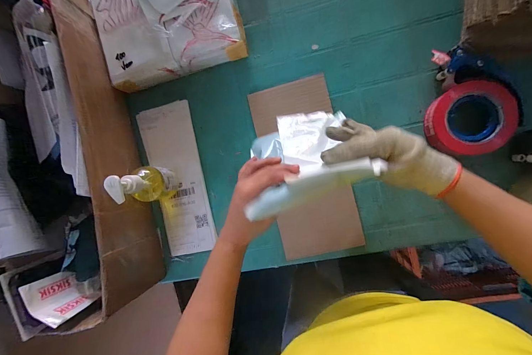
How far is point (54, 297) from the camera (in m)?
0.38
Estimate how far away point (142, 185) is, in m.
0.42
